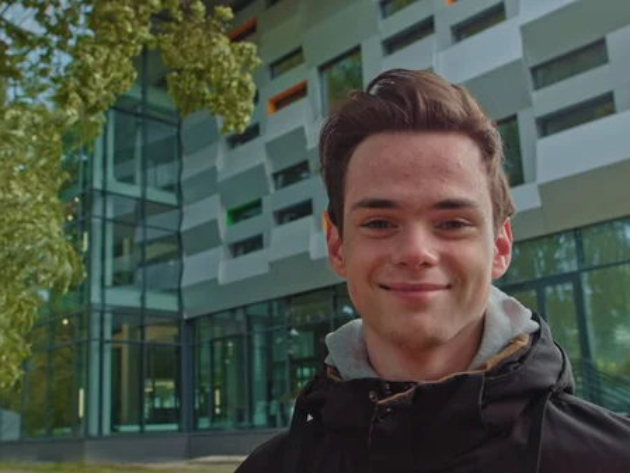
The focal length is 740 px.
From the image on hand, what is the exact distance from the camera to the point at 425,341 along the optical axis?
1.29 metres

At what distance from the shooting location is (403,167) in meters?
1.36

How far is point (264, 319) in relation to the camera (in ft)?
66.8

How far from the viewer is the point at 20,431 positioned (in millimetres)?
21537

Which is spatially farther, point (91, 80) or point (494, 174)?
point (91, 80)

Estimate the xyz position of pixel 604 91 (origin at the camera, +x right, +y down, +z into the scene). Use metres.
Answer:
(5.25, -2.63, 13.56)

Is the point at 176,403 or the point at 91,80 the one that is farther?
the point at 176,403

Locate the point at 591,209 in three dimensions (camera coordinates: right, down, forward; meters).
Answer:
(5.12, -0.49, 13.81)

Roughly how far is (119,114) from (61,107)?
1307 centimetres

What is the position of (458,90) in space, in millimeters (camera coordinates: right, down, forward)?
(274, -280, 1426)

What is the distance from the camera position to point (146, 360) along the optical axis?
20936mm

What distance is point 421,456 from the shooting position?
1.25 m

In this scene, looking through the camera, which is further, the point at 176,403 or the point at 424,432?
the point at 176,403

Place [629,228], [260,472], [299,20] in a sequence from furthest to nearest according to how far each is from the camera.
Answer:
[299,20], [629,228], [260,472]

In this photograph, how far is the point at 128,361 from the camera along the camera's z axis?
67.3 ft

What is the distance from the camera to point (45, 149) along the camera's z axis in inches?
391

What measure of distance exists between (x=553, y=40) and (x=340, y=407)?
47.3ft

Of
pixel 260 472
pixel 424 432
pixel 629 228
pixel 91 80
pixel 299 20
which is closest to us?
pixel 424 432

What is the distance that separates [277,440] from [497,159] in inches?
29.1

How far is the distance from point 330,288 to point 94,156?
7765 mm

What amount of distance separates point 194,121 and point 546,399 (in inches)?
842

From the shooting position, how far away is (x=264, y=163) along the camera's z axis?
19.9 m

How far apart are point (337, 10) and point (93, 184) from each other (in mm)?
8155
